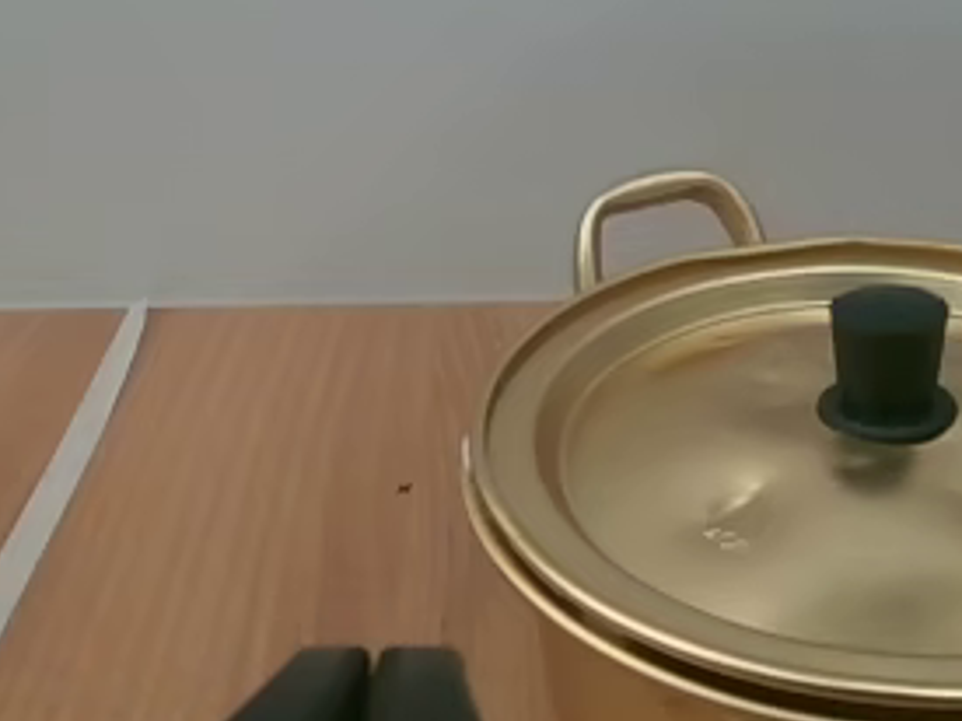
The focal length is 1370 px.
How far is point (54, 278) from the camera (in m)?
0.50
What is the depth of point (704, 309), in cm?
33.7
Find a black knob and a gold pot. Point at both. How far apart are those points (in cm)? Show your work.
Black knob: pixel (890, 327), depth ≈ 26.6 cm
Gold pot: pixel (897, 537), depth ≈ 25.2 cm
Difference in the image plane ≈ 3.9 cm
Depth difference = 26.6 - 25.2 = 1.4 cm
Straight-line distance = sqrt(difference in the image plane^2 + depth difference^2) = sqrt(3.9^2 + 1.4^2) = 4.1 cm
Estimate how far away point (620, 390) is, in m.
0.31
